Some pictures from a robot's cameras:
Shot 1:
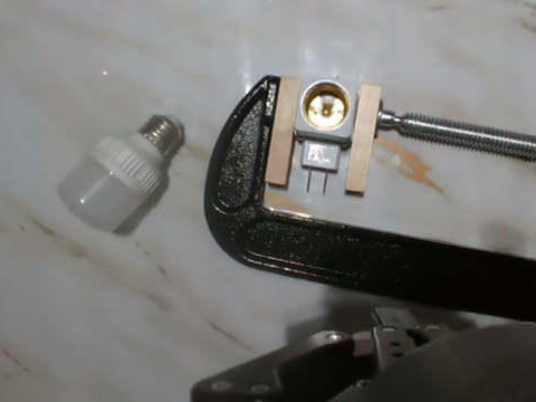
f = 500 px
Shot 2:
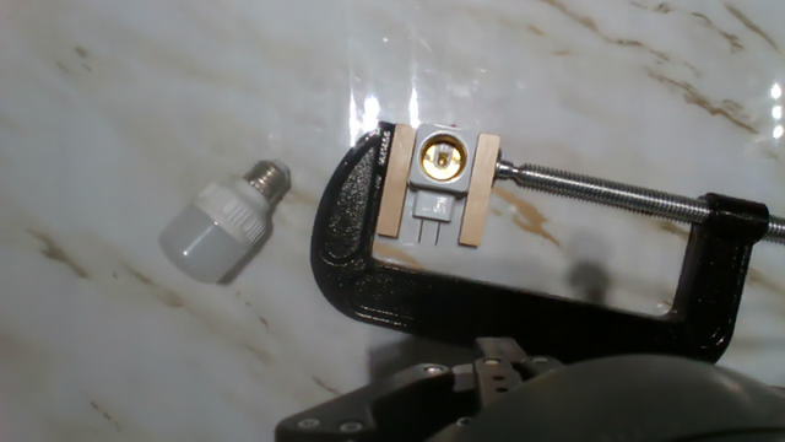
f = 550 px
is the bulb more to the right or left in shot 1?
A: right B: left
B
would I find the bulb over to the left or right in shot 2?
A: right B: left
B
